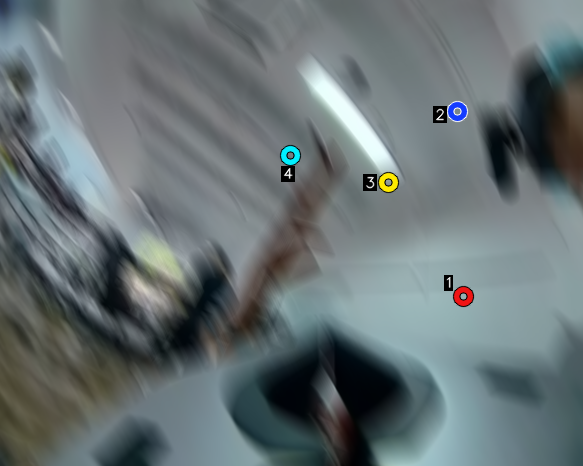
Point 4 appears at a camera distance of 2.53 m.
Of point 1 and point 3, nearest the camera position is point 1.
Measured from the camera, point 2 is 1.01 m away.
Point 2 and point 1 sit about 1.76 m from each other.
